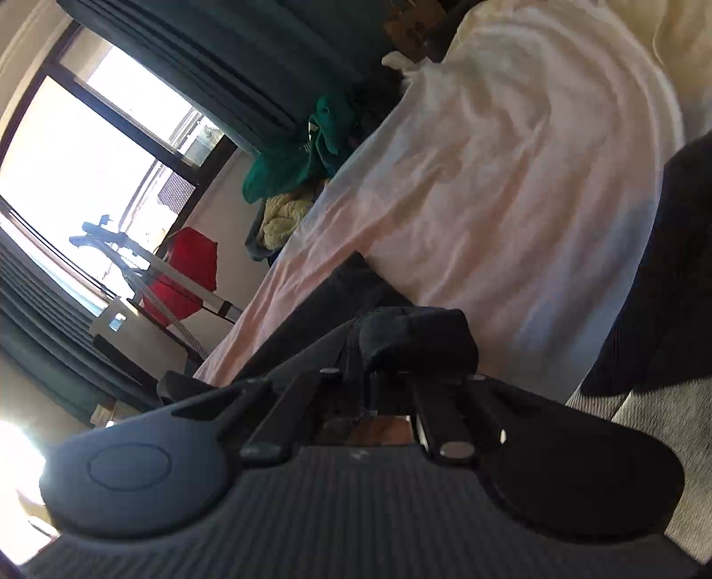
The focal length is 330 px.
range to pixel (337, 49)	138 centimeters
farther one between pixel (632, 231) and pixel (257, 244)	Pixel (257, 244)
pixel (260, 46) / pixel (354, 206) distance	140 centimeters
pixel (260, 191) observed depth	123 centimeters
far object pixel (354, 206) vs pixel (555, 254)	Pixel (354, 206)
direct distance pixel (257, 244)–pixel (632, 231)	126 centimeters
